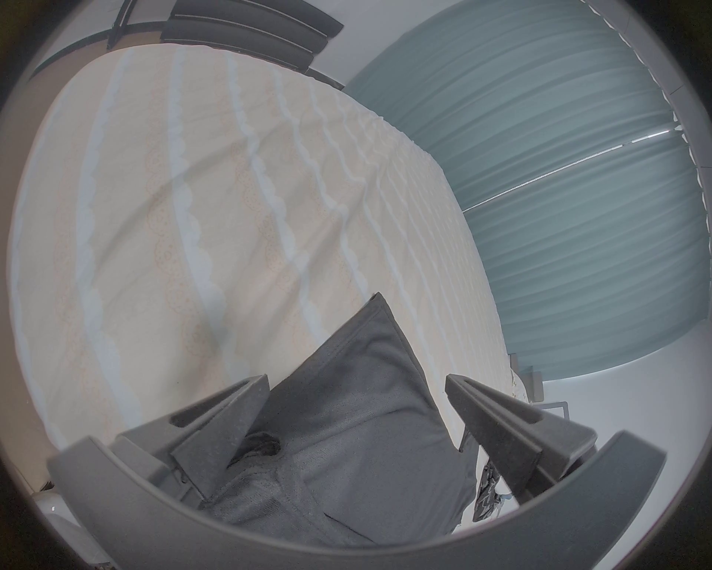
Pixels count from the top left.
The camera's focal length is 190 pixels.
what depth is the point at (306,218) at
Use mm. ~186 mm
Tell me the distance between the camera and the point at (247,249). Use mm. ~135 mm
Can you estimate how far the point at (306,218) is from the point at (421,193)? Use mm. ~449 mm
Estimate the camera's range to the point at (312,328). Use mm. ~161 mm
